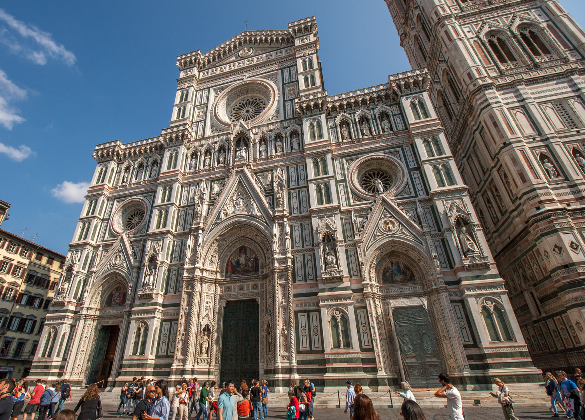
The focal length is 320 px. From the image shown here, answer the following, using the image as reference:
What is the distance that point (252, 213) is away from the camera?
61.6 ft

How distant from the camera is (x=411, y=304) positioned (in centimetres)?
1495

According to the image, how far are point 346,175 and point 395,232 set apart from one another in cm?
446

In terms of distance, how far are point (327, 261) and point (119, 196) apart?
15906 millimetres

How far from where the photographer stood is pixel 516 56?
2016cm

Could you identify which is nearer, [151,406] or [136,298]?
[151,406]

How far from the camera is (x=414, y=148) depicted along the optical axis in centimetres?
1819

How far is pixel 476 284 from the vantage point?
45.2ft

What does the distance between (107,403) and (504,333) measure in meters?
17.5

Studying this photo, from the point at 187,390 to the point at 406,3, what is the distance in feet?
117

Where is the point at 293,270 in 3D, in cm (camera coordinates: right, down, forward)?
(7, 312, 1661)

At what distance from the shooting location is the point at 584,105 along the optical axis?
676 inches

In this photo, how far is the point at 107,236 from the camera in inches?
834

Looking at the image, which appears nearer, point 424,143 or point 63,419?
point 63,419

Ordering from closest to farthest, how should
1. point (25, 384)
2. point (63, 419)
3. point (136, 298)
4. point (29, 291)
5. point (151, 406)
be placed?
1. point (63, 419)
2. point (151, 406)
3. point (25, 384)
4. point (136, 298)
5. point (29, 291)

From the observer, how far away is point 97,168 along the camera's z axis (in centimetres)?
2403

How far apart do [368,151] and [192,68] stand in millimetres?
17454

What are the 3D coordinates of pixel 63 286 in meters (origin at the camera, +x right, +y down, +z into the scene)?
(-13.80, 4.58, 19.38)

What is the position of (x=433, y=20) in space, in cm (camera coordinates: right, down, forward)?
(1050, -1412, 2397)

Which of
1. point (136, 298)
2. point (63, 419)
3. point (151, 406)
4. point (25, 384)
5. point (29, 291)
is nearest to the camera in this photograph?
point (63, 419)

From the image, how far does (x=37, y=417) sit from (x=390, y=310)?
14515 mm

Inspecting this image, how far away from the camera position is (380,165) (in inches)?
739

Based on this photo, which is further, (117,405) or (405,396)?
(117,405)
